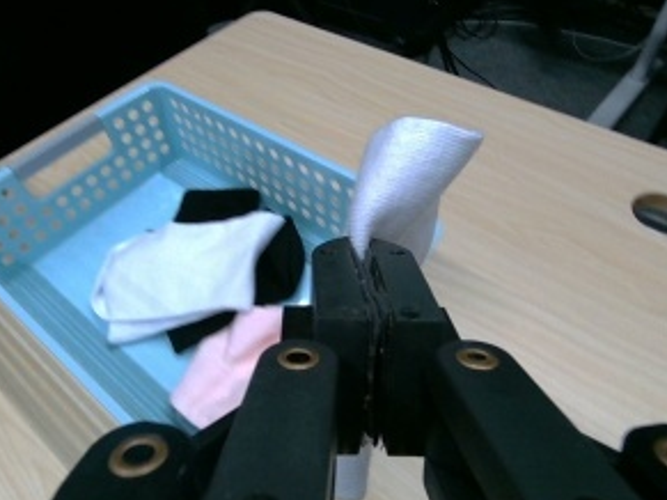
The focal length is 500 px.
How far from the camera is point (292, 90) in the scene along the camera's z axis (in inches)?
21.66

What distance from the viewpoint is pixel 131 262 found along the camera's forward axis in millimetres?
366

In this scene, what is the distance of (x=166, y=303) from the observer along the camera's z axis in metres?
0.347

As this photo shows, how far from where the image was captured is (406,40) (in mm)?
1710

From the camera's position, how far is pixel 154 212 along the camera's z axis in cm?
43.6

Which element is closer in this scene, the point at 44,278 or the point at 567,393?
the point at 567,393

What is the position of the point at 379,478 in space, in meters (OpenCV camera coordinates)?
(0.027, 0.136, 0.300)

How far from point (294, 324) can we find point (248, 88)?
1.684ft

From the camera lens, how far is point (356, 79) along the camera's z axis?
22.07 inches

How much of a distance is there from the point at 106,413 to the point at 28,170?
194mm

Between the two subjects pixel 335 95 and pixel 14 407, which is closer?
pixel 14 407

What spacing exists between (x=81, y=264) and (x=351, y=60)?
0.374 meters

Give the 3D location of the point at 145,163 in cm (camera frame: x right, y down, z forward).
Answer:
(-17.3, -7.9, 45.0)

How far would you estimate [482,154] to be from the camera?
1.560ft

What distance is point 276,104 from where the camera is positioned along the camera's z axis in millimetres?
535

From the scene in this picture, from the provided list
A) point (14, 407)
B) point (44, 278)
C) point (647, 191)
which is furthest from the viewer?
point (647, 191)

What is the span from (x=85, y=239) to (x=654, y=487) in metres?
0.443

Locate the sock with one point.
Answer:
[406,184]
